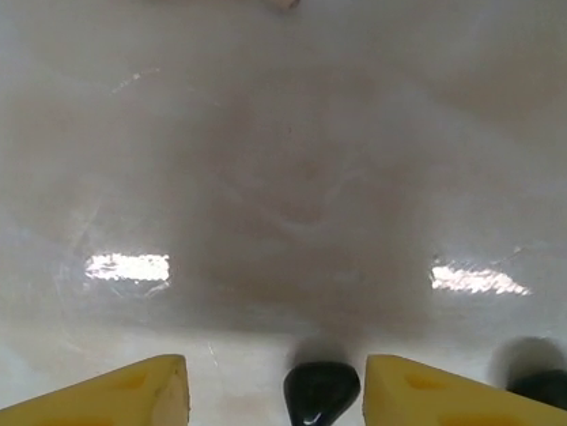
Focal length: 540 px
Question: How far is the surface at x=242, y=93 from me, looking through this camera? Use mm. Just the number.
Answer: 104

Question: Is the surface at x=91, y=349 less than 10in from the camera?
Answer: yes

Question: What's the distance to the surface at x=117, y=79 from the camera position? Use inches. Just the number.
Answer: 4.1

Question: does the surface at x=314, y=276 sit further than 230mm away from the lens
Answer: no

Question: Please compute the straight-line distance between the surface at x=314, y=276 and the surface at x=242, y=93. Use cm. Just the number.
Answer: 4.1

